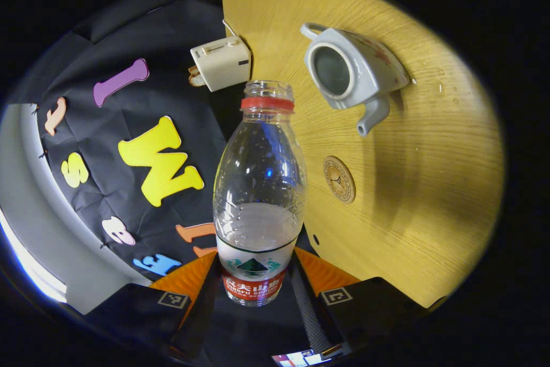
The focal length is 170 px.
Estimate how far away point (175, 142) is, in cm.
58.3
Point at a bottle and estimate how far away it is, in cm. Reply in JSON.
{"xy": [260, 182], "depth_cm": 8.9}
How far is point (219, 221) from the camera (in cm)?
10.2
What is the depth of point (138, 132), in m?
0.552
